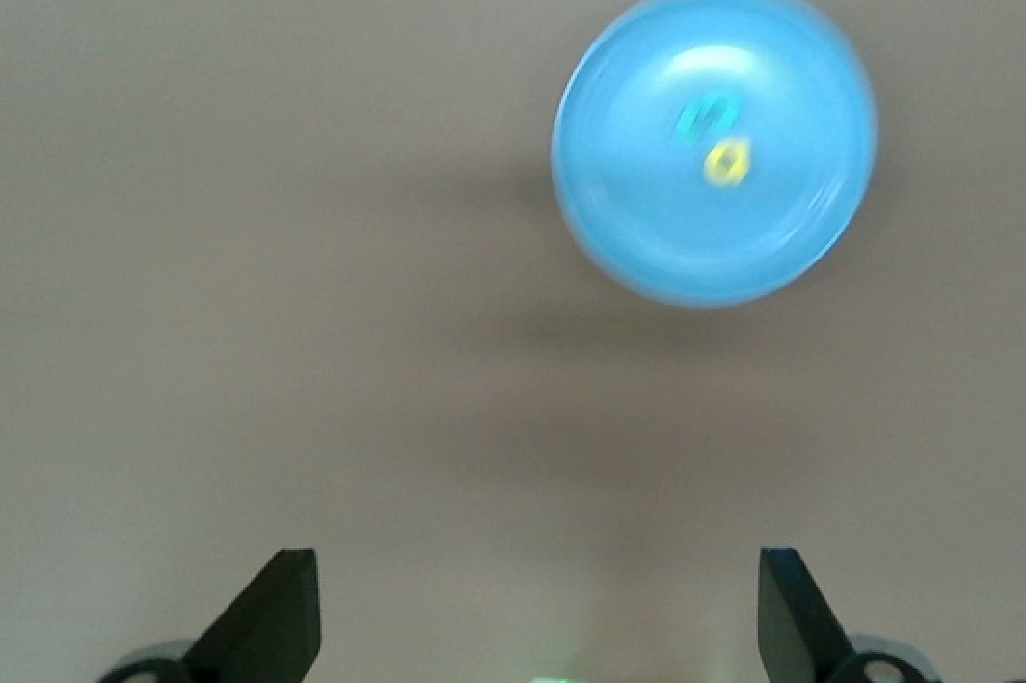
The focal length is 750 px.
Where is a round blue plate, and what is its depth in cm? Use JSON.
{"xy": [712, 137], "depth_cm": 48.0}
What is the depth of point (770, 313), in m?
0.524
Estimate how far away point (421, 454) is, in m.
0.583
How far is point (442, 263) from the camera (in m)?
0.529
